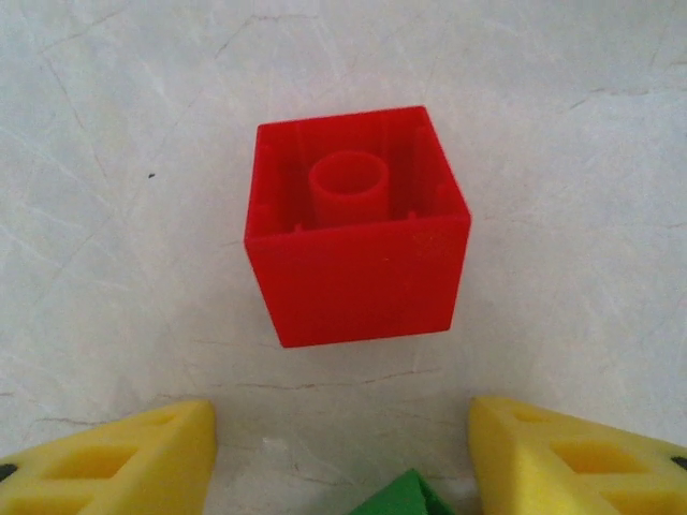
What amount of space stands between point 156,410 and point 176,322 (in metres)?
0.018

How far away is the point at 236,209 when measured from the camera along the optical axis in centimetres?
8.7

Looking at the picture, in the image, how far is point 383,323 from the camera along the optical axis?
0.242ft

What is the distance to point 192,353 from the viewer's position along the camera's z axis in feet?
0.299

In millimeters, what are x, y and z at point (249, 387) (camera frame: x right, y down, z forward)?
(-19, 28, 92)

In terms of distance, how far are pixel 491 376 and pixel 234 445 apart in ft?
0.193

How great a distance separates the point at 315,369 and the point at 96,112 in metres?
0.070

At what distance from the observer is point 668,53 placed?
0.082m

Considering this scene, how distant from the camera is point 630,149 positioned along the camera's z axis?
0.084 metres

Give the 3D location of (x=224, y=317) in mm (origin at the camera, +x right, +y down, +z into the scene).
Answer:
(-24, 12, 90)

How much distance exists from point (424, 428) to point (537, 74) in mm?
78

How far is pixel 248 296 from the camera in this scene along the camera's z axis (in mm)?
89

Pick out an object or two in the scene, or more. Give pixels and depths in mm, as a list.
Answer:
- upturned red brick (357, 258): 62 mm
- green scrap (413, 495): 86 mm

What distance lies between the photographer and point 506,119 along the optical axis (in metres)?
0.084

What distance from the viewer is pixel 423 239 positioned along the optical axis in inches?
2.37
